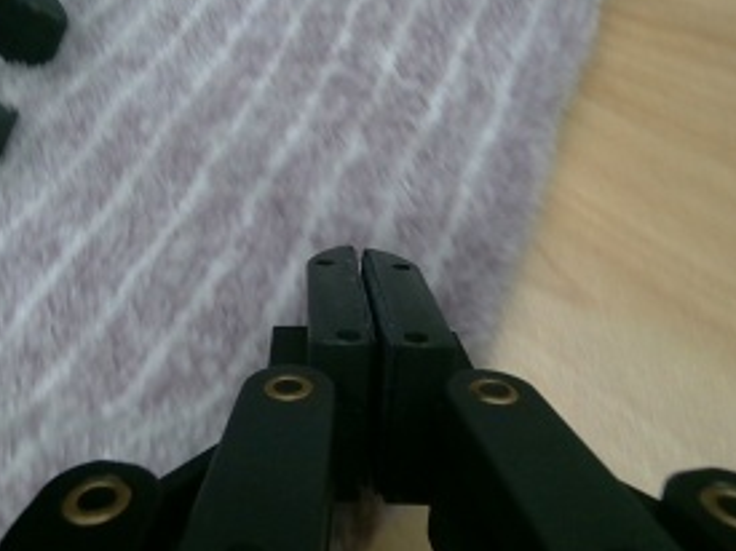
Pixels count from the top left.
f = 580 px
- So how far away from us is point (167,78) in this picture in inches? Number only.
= 6.0
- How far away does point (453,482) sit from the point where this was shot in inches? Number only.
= 2.6
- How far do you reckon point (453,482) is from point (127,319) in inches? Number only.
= 2.4
